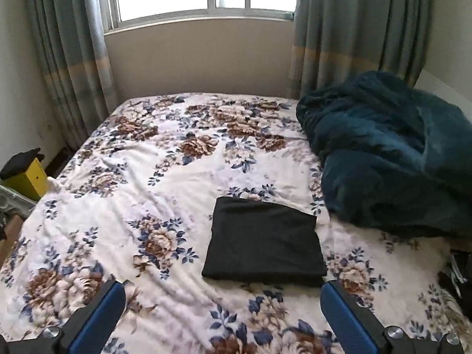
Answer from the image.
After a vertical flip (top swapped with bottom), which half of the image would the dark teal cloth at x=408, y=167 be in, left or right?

right

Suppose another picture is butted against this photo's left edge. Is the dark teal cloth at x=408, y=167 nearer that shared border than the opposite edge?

no

